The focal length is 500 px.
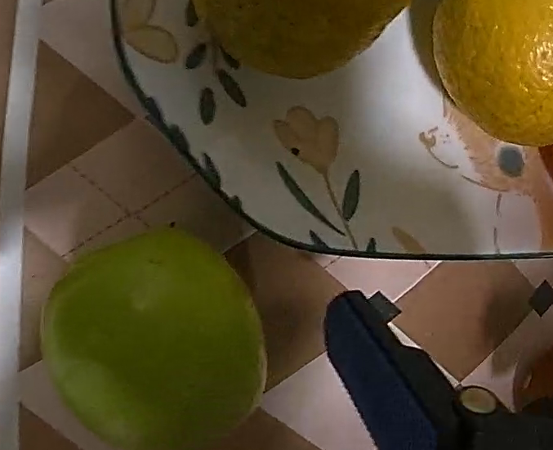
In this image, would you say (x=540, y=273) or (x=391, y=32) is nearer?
(x=391, y=32)

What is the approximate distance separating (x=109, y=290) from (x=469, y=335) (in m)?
0.14

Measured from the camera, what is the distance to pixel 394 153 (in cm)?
15.9

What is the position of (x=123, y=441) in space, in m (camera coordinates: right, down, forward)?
(-0.034, 0.054, 0.111)

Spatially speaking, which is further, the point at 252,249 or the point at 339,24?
the point at 252,249

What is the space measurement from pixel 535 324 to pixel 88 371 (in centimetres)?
17.7

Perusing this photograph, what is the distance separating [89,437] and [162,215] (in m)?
0.08

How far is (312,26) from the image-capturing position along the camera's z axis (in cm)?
10.3

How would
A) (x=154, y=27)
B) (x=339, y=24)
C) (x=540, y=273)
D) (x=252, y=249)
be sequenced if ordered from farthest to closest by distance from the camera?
(x=540, y=273) > (x=252, y=249) > (x=154, y=27) > (x=339, y=24)

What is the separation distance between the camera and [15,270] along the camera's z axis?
0.14 m

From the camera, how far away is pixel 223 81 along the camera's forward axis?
0.460 ft

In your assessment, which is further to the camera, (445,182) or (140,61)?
(445,182)

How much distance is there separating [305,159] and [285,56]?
0.04 metres

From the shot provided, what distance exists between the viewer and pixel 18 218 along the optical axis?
13.8 centimetres

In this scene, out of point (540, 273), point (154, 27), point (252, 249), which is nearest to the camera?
point (154, 27)

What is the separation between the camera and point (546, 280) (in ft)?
0.63

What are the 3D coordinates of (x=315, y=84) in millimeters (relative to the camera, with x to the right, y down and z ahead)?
(13, -43, 152)

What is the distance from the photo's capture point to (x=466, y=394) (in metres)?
0.08

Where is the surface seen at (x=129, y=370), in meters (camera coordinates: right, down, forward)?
(-0.030, 0.032, 0.103)

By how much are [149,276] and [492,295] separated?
0.453ft

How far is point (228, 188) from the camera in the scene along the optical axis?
0.412 feet

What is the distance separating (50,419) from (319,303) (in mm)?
96

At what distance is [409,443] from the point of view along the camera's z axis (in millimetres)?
80
